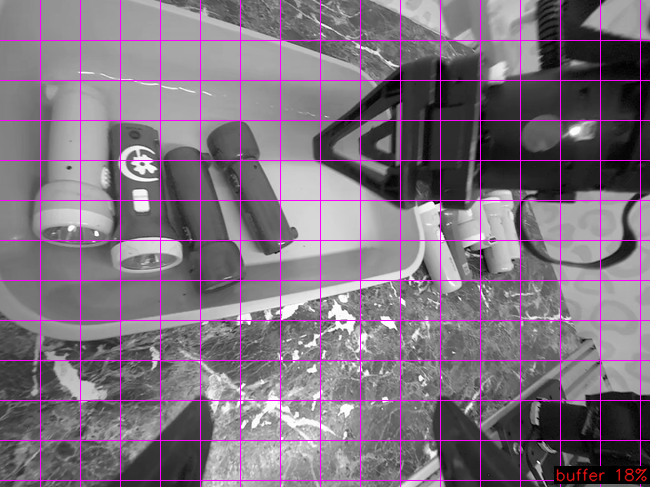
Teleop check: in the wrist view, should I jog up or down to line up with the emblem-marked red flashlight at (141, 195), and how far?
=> Up 2.4 cm.
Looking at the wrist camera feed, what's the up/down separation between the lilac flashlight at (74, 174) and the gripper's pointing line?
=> Up 4.3 cm.
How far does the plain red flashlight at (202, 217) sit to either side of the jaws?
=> Left 10.1 cm.
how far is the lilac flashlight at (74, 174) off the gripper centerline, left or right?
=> Left 17.6 cm.
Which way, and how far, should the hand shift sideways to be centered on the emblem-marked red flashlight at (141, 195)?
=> Left 14.0 cm.
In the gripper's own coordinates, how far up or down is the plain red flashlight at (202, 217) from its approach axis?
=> Up 0.3 cm.
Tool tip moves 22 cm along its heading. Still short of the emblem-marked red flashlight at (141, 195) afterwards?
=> No.
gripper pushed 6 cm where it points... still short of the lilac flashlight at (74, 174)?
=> Yes.
